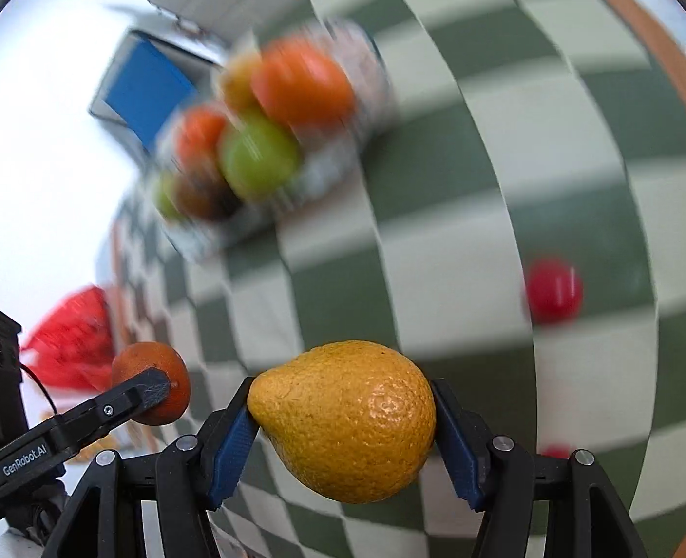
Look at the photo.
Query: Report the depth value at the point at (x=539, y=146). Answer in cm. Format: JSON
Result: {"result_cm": 13.6}
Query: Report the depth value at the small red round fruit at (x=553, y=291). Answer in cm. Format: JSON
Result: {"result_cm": 13.5}
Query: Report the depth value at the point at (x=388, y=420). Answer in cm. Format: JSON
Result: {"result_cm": 7.9}
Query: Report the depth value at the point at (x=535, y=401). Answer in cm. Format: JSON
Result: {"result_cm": 13.8}
